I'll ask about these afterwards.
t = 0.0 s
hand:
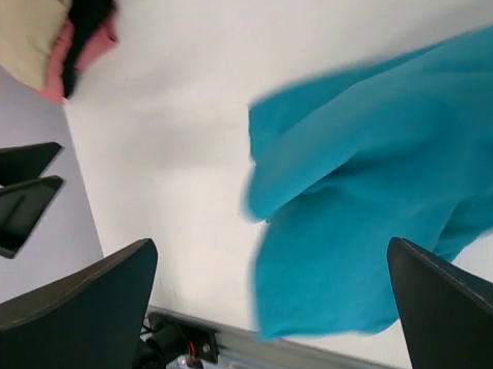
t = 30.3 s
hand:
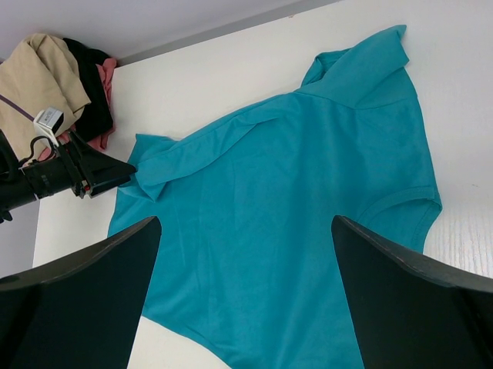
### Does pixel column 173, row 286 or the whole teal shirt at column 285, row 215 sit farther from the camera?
Pixel column 173, row 286

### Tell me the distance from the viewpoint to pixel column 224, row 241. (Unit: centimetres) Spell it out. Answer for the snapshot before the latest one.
Sixty-five centimetres

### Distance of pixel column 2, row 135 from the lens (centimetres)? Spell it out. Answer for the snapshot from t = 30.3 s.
Forty-three centimetres

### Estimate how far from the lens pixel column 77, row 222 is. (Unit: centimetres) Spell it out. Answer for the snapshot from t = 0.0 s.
Ninety-six centimetres

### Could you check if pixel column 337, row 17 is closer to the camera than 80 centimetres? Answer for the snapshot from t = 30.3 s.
Yes

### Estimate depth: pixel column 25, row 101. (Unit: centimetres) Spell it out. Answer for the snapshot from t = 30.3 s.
Sixty centimetres

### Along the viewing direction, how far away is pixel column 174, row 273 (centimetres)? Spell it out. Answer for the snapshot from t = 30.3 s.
Fifty-four centimetres

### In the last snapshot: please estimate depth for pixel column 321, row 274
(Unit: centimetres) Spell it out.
Forty-one centimetres

